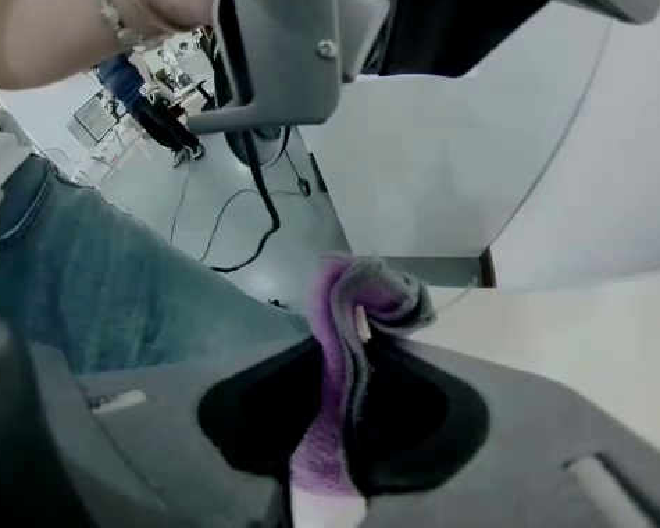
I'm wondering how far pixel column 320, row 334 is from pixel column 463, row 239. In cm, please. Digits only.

77

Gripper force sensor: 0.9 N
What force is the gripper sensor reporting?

The gripper force sensor reports 0.9 N.

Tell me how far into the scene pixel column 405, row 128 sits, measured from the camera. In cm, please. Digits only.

35

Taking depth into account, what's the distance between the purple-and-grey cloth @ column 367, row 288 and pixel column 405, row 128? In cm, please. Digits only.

40

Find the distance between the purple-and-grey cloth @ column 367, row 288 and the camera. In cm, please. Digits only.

10

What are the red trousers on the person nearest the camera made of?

The trousers are not red; they are blue and look like denim.

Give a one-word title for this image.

Gripping

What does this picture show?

A gripper holds a folded purple and grey cloth beside a white surface, with a person in jeans close by and someone else standing in the background of the room.

